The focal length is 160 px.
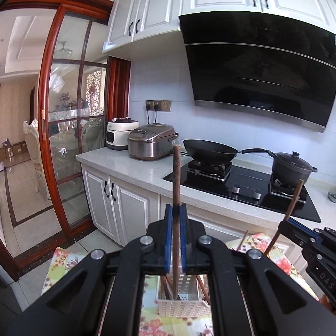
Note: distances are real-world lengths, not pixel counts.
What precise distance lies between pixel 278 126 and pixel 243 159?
35.2 centimetres

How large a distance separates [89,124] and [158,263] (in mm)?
1499

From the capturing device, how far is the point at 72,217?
1307mm

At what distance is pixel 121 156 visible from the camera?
1.115 m

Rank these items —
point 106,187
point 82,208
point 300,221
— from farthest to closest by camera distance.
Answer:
point 82,208
point 106,187
point 300,221

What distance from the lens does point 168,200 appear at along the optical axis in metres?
0.745

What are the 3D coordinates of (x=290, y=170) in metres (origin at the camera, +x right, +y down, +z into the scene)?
(0.562, 0.008, 0.576)

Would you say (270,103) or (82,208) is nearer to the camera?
(270,103)

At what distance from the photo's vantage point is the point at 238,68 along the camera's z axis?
679 millimetres

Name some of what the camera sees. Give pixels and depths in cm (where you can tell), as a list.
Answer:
- counter (130, 165): 94.5 cm
- brown chopstick (176, 181): 12.5 cm
- white basket (182, 308)

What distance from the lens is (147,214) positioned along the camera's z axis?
2.828 feet

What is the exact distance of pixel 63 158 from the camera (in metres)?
1.144

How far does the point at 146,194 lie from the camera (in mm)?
812

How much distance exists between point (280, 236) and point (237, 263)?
637mm

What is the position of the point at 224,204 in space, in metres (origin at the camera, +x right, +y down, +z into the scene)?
(0.223, 0.145, 0.588)

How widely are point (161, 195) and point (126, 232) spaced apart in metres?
0.505

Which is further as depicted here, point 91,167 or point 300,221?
point 91,167

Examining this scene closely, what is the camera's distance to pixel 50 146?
100.0cm
